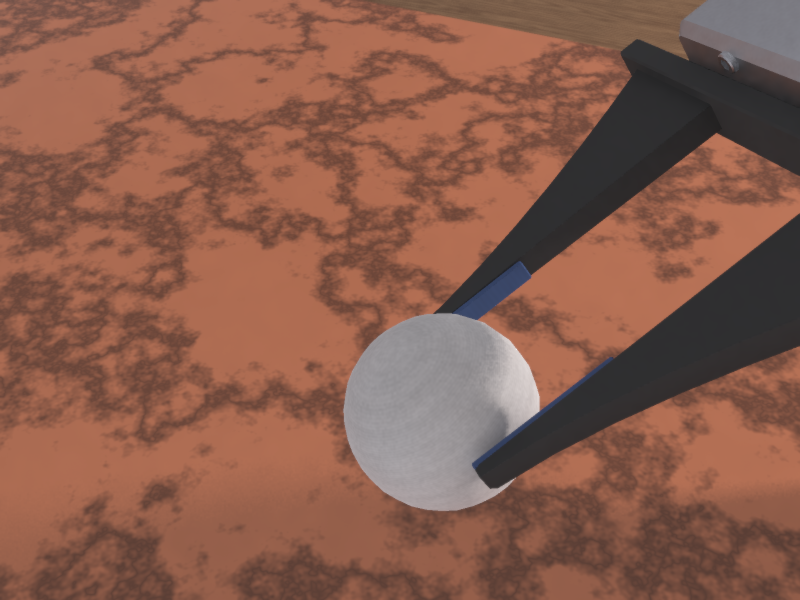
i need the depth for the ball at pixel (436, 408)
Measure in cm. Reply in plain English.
The ball at pixel (436, 408) lies at roughly 16.6 centimeters from the camera.

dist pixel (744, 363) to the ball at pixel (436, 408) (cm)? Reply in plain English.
The direct distance between pixel (744, 363) and the ball at pixel (436, 408) works out to 5.4 centimeters.

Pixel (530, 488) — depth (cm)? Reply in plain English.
The range from the camera to pixel (530, 488) is 52.5 centimeters.

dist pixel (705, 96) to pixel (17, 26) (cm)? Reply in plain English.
Going straight from pixel (705, 96) to pixel (17, 26) covers 102.4 centimeters.

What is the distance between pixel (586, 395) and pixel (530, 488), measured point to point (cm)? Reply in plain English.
The vector from pixel (586, 395) to pixel (530, 488) has a length of 37.6 centimeters.

